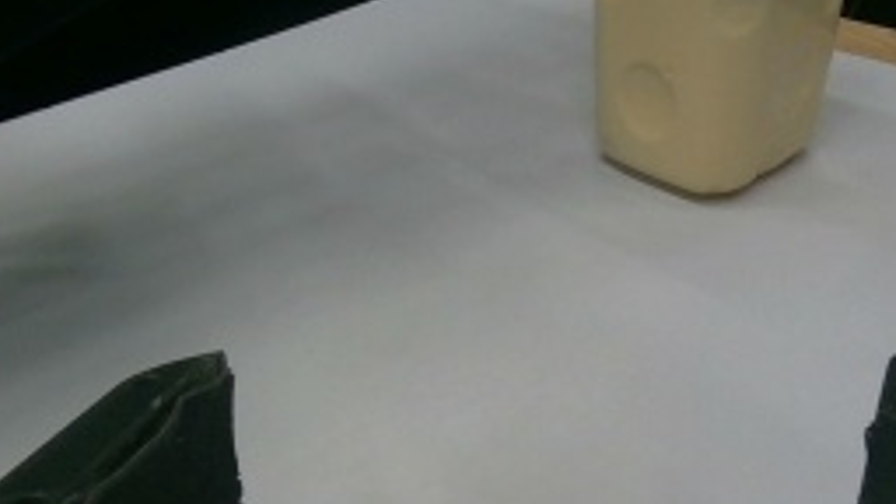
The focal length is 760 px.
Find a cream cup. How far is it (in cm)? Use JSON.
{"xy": [719, 50], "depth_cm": 28.5}
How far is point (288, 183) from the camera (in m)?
0.391
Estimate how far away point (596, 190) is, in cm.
35.2
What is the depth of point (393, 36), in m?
0.533
